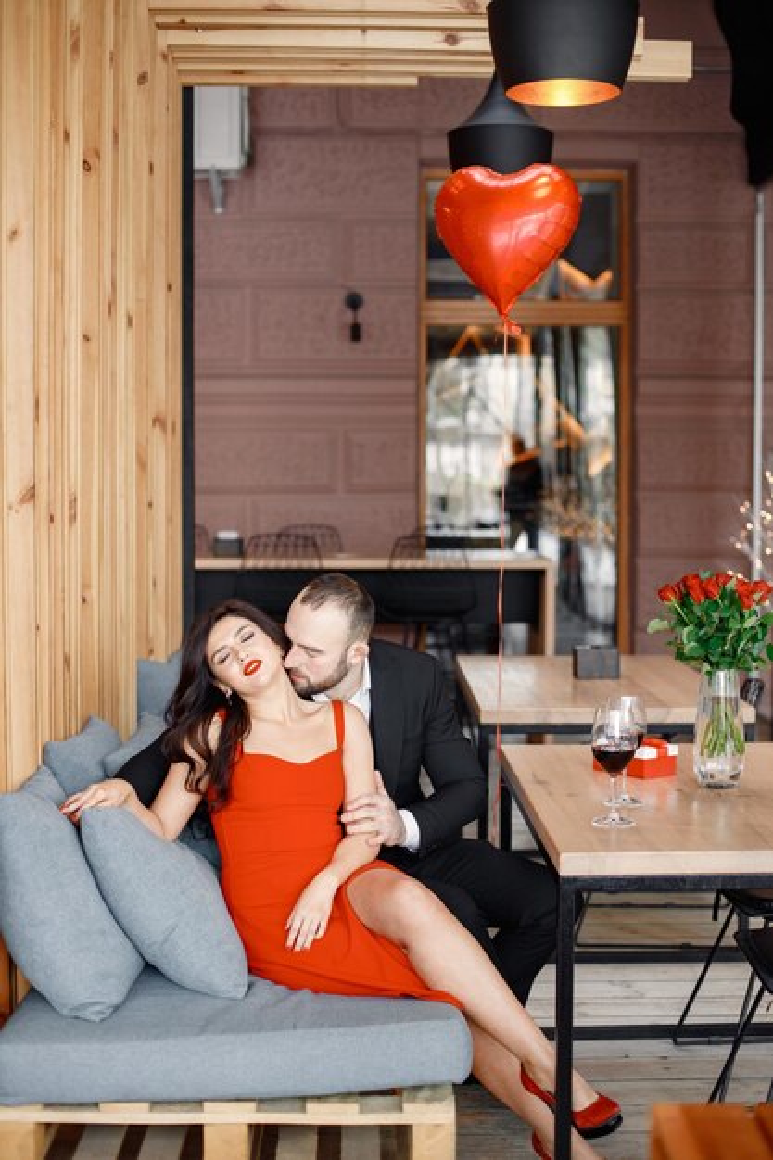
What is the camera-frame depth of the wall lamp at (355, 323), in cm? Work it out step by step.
Edges: (353, 290), (353, 343)
Physical size across the view ≈ 34.1 cm
Size in the image = 343 - 290 = 53 px
Focal length ≈ 1410 px
Distance from the camera = focal length * physical size / size in the image = 1410 * 34.1 / 53 = 907.2 cm
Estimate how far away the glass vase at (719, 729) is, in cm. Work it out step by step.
Edges: (719, 670), (719, 789)
Physical size across the view ≈ 24.7 cm
Size in the image = 789 - 670 = 119 px
Distance from the camera = focal length * physical size / size in the image = 1410 * 24.7 / 119 = 292.7 cm
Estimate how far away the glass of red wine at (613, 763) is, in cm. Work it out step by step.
Edges: (614, 703), (614, 828)
Physical size across the view ≈ 23.6 cm
Size in the image = 828 - 703 = 125 px
Distance from the camera = focal length * physical size / size in the image = 1410 * 23.6 / 125 = 266.2 cm
